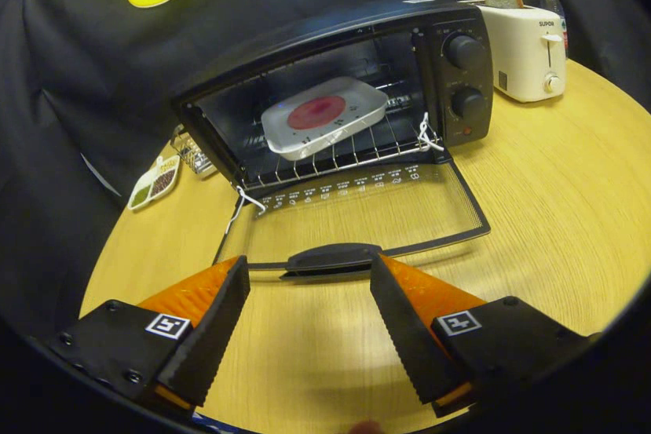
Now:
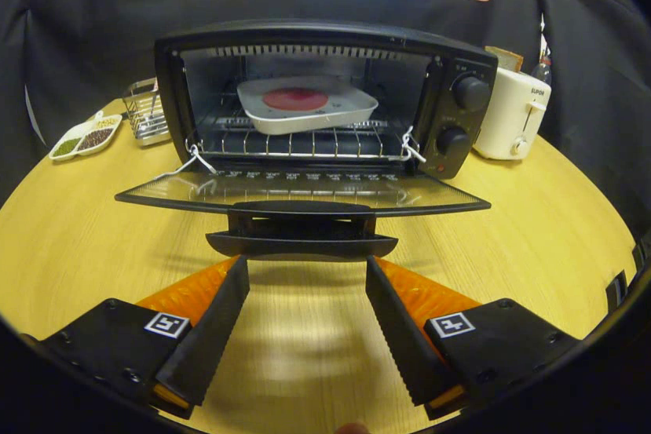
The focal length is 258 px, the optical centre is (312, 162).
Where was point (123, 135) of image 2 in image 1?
[185, 173]
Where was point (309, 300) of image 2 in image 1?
[358, 283]
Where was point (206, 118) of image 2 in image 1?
[245, 141]
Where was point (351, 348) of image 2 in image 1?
hidden
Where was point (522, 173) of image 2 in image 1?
[564, 109]
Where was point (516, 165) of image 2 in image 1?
[556, 102]
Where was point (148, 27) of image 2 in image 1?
[169, 70]
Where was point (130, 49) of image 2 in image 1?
[163, 92]
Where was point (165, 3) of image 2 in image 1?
[173, 45]
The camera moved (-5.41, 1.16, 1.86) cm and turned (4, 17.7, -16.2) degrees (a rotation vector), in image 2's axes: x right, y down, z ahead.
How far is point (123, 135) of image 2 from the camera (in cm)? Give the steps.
In image 1: (185, 173)
Lens distortion: too large to triangulate
Depth by eye ≈ 37.8 cm
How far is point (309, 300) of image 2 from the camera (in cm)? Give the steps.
In image 1: (358, 283)
Lens distortion: too large to triangulate
Depth by eye ≈ 16.9 cm
